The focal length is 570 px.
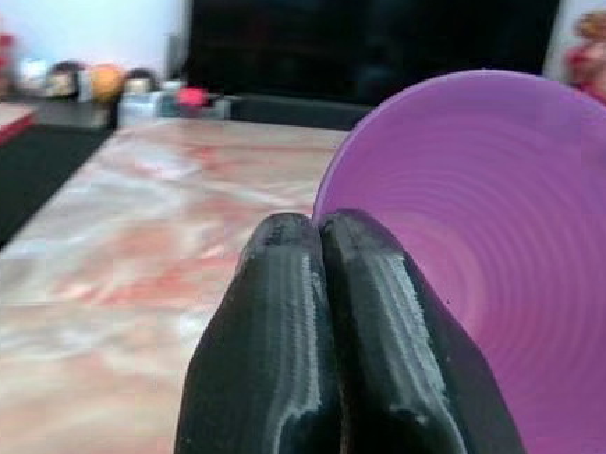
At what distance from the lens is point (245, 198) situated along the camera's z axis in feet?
1.943

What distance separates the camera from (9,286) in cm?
38.5

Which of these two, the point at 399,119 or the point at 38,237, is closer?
the point at 399,119

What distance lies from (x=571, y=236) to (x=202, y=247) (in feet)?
1.206

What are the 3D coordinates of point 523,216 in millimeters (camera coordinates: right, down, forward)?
(55, -3, 147)

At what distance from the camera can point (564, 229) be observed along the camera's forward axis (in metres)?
0.139

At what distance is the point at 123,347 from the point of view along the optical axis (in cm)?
33.8

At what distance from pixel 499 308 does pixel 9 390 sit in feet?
0.840

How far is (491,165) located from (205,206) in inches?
17.35

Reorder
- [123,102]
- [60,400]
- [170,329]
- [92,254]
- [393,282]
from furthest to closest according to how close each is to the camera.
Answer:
[123,102], [92,254], [170,329], [60,400], [393,282]

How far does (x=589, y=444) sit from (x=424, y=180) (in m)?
0.069

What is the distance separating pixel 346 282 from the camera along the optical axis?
2.91 inches

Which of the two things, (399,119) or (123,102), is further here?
(123,102)

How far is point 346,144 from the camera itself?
0.386ft

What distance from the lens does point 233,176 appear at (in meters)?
0.663

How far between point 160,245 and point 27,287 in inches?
4.46

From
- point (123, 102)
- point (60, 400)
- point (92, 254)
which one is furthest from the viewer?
point (123, 102)

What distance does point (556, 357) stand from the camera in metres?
0.135

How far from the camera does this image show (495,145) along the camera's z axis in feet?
0.450

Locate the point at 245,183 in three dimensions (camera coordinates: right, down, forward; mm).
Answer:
(-67, -51, 644)

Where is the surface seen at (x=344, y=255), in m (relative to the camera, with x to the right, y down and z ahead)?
(0.006, 0.004, 0.079)

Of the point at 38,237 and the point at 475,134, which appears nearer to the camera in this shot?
the point at 475,134
